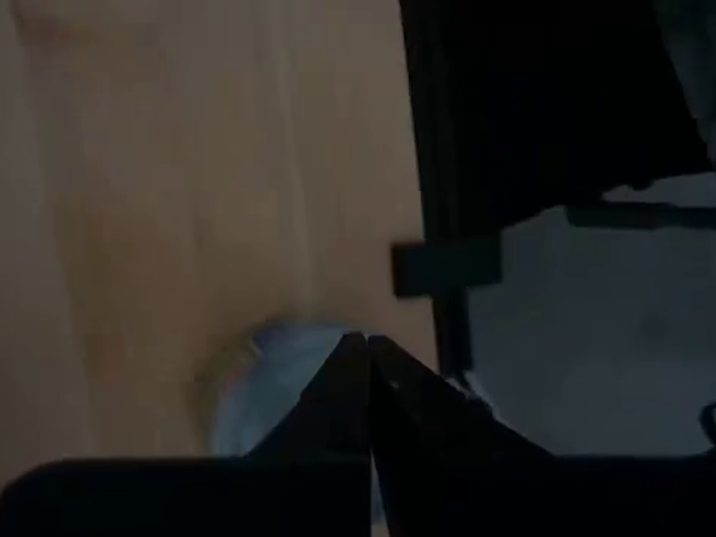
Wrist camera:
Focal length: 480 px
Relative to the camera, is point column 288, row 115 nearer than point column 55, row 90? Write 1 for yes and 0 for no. 0
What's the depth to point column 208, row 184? The depth is 7.2 in.
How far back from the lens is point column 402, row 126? Somewhere near 8.7 in.
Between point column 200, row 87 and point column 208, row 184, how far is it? About 1.4 in, straight-line.
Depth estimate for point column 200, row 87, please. Its depth is about 7.1 in.
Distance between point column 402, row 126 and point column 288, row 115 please I'd say 2.1 in.
